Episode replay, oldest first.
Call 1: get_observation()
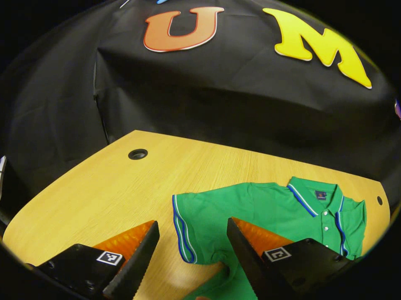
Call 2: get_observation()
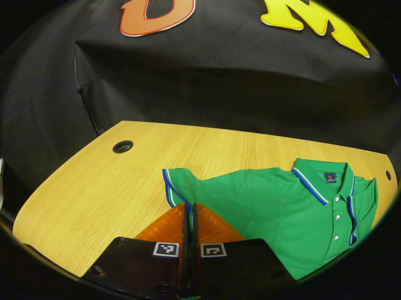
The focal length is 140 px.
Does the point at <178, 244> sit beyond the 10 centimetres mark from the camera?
no

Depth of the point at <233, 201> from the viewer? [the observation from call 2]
That's 16.7 centimetres.

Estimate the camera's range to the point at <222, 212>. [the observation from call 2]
That's 15.3 centimetres.

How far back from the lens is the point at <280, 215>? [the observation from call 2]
13.9 centimetres.

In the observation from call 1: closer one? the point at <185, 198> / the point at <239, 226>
The point at <239, 226> is nearer the lens.

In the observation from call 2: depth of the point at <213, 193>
It's about 17.8 centimetres away.

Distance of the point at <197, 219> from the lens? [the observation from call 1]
Roughly 19.0 centimetres from the viewpoint.

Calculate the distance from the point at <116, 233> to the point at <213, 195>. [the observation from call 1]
Close to 19.2 centimetres.

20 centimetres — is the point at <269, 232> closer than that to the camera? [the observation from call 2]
yes

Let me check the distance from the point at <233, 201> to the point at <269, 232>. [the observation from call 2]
~7.2 centimetres

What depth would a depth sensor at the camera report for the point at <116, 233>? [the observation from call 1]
It's about 14.4 centimetres away.

